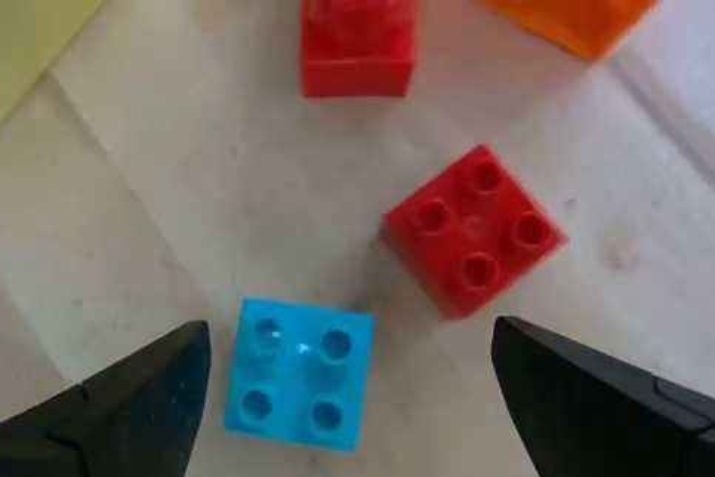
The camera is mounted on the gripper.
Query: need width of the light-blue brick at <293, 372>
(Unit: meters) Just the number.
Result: 0.031
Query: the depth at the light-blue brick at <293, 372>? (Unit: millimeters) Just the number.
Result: 110
